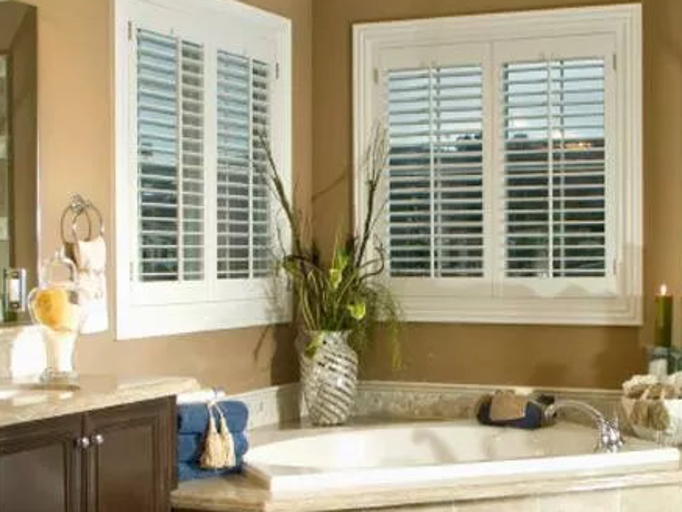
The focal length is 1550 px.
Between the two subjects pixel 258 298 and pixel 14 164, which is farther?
pixel 258 298

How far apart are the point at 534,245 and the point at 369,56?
3.15 feet

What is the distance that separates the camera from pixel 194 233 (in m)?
5.04

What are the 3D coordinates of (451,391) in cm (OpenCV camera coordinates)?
(41, 50, 574)

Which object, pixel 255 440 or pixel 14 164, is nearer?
pixel 14 164

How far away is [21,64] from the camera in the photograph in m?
4.13

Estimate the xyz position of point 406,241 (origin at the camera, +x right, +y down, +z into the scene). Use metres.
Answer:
(0.25, -0.06, 5.79)

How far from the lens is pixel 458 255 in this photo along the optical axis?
5.73m

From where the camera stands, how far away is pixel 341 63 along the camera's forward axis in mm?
5862

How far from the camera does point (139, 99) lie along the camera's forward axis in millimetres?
4708

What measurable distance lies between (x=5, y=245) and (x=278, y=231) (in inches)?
67.3

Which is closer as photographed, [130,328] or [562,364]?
[130,328]

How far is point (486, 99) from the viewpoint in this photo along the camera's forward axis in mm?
5670

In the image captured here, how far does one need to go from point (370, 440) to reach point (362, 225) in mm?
903

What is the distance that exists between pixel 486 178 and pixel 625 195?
0.52 meters

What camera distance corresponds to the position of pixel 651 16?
5427mm

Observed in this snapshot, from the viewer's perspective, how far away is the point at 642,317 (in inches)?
215

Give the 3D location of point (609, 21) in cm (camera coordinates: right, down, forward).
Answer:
(96, -84, 549)

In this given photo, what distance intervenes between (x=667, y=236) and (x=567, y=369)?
60cm

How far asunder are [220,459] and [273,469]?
151 mm

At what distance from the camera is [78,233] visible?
14.5 feet
